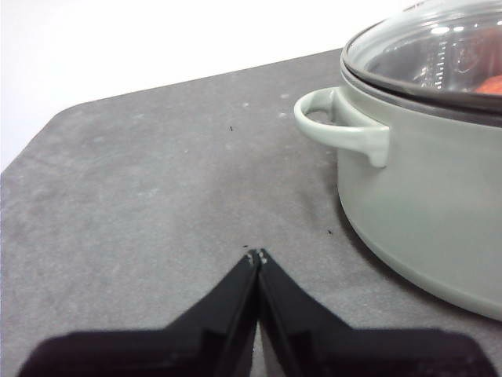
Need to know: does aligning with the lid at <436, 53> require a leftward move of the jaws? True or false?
False

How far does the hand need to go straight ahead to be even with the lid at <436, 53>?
I'd say 205 millimeters.

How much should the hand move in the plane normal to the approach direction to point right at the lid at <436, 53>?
You'd move 150 millimeters to the right and 73 millimeters up.

